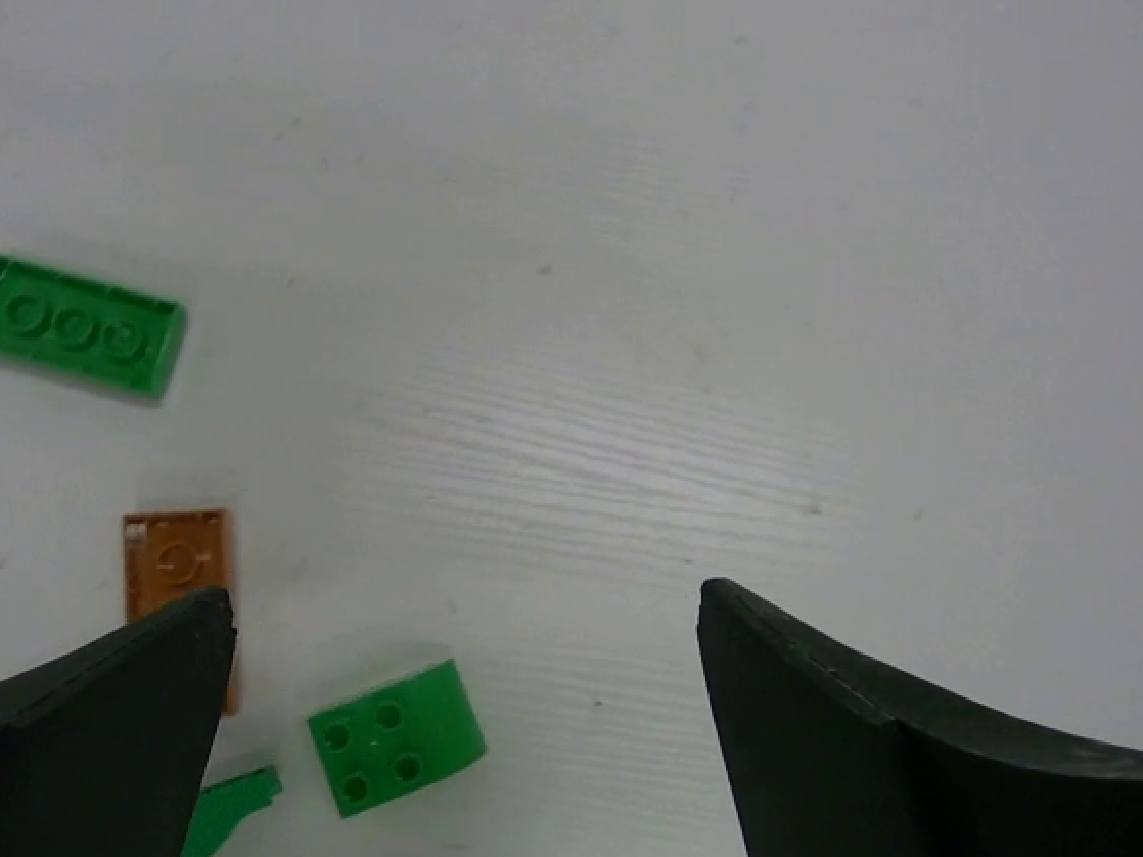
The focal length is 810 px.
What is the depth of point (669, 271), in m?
0.283
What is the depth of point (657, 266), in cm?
28.3
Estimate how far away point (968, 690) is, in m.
0.272
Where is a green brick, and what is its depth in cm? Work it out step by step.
Location: (72, 326)
Endpoints: (61, 370), (87, 278)
Span in the image = √((87 - 61)² + (370 - 278)²) = 96 px
Physical span ≈ 3.1 cm
Distance from the camera = focal length × physical span / span in the image = 810 × 3.1 / 96 = 26.2 cm
